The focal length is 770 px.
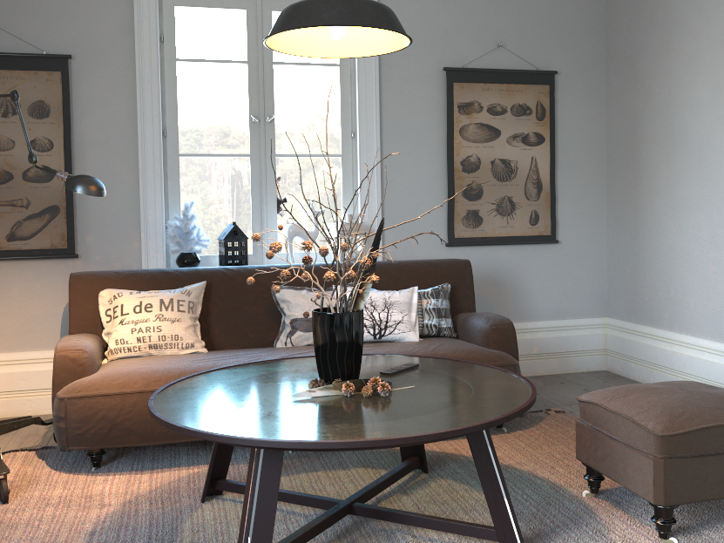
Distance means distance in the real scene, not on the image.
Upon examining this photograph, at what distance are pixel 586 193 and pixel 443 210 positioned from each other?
103 centimetres

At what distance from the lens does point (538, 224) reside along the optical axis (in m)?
5.05

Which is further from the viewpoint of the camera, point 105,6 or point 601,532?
point 105,6

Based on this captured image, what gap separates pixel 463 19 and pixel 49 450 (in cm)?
344

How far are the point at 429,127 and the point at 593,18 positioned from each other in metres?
1.39

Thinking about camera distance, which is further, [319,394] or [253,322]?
[253,322]

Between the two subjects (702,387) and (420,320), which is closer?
(702,387)

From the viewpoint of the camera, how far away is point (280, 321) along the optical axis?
13.3ft

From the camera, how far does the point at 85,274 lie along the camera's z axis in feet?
12.8

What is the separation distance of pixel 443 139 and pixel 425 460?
2.37m

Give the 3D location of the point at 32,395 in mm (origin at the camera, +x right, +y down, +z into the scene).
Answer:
(-1839, 690, 4393)

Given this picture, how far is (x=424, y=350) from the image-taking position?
3.67 metres

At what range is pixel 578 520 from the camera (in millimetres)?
2683

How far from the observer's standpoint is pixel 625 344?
4991mm

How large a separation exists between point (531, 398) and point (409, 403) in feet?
1.26

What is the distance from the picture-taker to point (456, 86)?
15.9ft

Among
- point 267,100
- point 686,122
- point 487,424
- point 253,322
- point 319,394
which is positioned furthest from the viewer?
point 267,100

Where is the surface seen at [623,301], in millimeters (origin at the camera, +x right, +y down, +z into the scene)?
(1725, 195, 5063)

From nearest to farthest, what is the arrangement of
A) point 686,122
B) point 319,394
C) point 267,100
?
point 319,394
point 686,122
point 267,100

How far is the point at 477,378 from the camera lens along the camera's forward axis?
278cm

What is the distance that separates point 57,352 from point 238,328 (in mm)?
932

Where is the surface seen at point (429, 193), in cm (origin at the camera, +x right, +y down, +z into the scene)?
(43, -50, 490)

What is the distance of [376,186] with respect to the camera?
15.7ft
